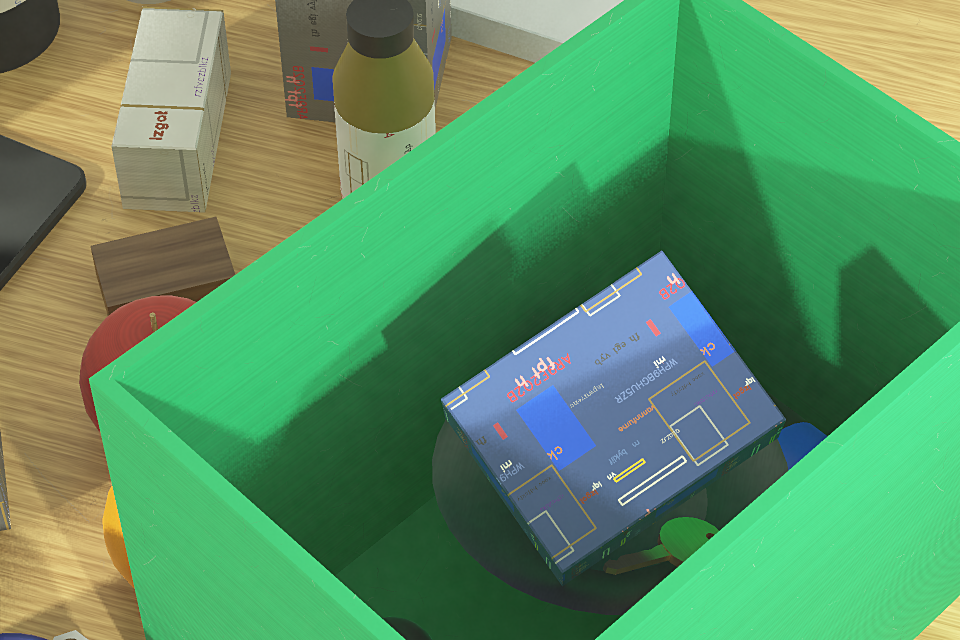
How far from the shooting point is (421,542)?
40.53 inches

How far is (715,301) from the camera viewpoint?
3.471ft

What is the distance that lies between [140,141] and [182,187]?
33mm

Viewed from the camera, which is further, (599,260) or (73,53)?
(73,53)

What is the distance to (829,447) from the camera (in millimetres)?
792

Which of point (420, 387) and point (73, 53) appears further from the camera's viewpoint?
point (73, 53)

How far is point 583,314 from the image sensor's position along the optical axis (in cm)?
87.9

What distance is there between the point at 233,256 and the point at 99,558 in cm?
17.9

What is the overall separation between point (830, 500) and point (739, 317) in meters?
0.243

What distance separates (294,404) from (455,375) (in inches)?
4.07

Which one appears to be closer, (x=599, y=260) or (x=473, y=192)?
(x=473, y=192)

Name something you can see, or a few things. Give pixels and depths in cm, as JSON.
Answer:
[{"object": "bottle", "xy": [380, 91], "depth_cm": 106.7}, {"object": "block", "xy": [163, 264], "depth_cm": 110.7}]

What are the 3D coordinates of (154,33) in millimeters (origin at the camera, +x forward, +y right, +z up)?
(1169, -161, 141)

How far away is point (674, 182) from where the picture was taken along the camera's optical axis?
1028mm

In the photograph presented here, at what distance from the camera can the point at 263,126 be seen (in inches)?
46.94

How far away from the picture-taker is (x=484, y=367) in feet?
3.311

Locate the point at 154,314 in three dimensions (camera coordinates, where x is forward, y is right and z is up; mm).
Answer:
(1014, -139, 2)

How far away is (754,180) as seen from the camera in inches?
38.67
